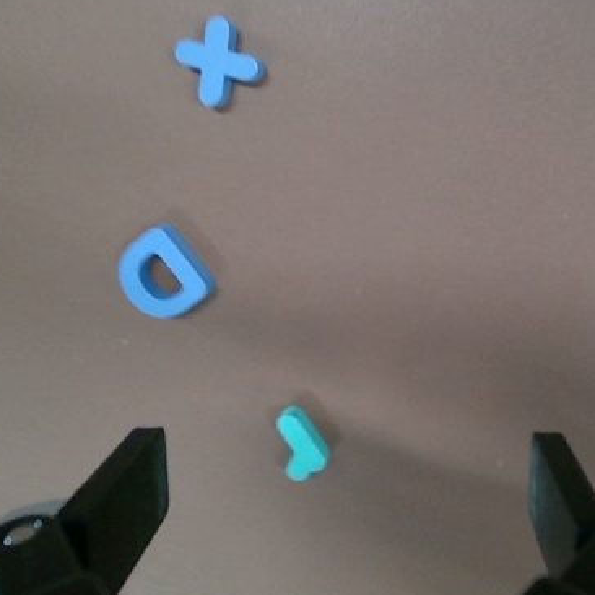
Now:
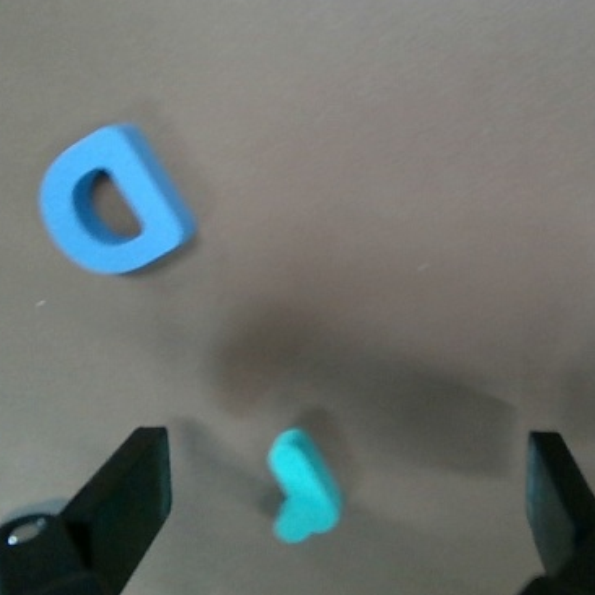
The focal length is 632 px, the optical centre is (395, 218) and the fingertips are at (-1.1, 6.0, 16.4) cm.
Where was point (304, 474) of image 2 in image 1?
[302, 435]
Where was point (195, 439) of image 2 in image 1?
[230, 416]
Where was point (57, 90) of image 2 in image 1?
[121, 207]
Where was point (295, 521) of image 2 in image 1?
[298, 465]
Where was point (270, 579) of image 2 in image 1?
[288, 508]
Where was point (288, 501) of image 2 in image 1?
[293, 453]
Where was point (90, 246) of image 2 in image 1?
[151, 301]
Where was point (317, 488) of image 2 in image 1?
[312, 444]
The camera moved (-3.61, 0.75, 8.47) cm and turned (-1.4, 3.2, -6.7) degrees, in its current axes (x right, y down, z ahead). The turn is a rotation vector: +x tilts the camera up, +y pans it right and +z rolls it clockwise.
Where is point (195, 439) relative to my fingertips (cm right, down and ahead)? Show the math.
In image 1: (230, 416)
Lens distortion: small
Corrected for the turn = (230, 416) rotated by (1.4, -3.2, 6.7) degrees = (172, 380)
Disparity in y = 380 − 439 = -59 px
Pixels from centre = 380 − 218 = 162 px
Depth = (focal length × move down − pixels from centre × move ahead) ÷ disparity = (632 × 0.75 − 162 × 8.47) ÷ (-59) = (474 − 1372.14) ÷ (-59) = -898.14 ÷ (-59) = 15.2 cm
Right of the camera = (x − centre x) × depth ÷ focal length = (195 − 395) × 15.2 ÷ 632 = -4.8 cm
Down from the camera = (y − centre y) × depth ÷ focal length = (439 − 218) × 15.2 ÷ 632 = 5.3 cm
Offset = (right, down, depth) − fingertips = (-4.8, 5.3, 15.2) − (-1.1, 6.0, 16.4) = (-3.7, -0.7, -1.2) cm
Between the fingers? maybe
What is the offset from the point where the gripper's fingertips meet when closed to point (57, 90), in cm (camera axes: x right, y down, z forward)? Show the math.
In image 1: (121, 207)
Lens distortion: small
Corrected for the turn = (121, 207) rotated by (1.4, -3.2, 6.7) degrees = (82, 156)
Disparity in y = 156 − 90 = 66 px
Pixels from centre = 156 − 218 = -62 px
Depth = (focal length × move down − pixels from centre × move ahead) ÷ disparity = (632 × 0.75 − (-62) × 8.47) ÷ 66 = (474 − (-525.14)) ÷ 66 = 999.14 ÷ 66 = 15.1 cm
Right of the camera = (x − centre x) × depth ÷ focal length = (57 − 395) × 15.1 ÷ 632 = -8.1 cm
Down from the camera = (y − centre y) × depth ÷ focal length = (90 − 218) × 15.1 ÷ 632 = -3.1 cm
Offset = (right, down, depth) − fingertips = (-8.1, -3.1, 15.1) − (-1.1, 6.0, 16.4) = (-7.0, -9.1, -1.3) cm
Between the fingers? no
